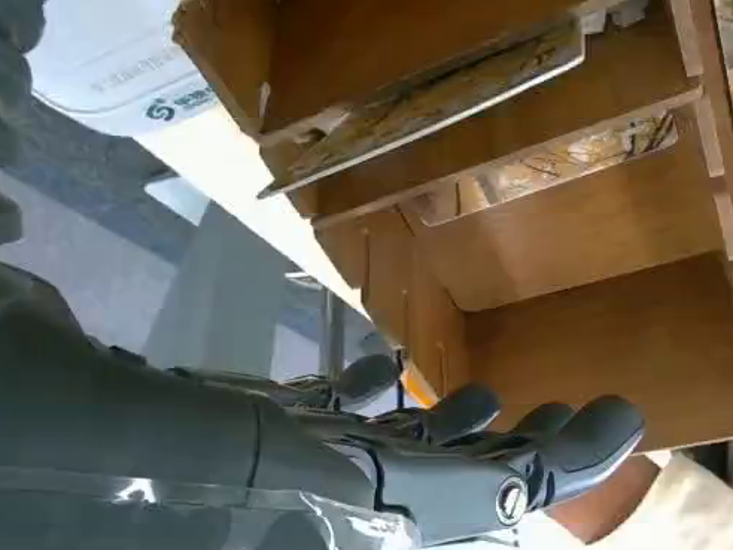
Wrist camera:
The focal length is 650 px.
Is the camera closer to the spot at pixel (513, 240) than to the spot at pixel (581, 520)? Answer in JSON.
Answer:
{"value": true}
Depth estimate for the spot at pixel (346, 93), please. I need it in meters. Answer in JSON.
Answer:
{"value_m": 0.153}
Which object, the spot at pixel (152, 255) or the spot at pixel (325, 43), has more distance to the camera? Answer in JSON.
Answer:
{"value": "spot at pixel (152, 255)"}
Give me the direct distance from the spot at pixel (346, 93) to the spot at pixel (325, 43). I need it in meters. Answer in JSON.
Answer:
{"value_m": 0.022}
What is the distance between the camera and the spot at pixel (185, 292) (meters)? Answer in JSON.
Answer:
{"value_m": 1.322}
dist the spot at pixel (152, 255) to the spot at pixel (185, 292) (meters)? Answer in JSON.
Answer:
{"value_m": 0.530}
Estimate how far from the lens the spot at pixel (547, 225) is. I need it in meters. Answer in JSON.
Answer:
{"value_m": 0.213}
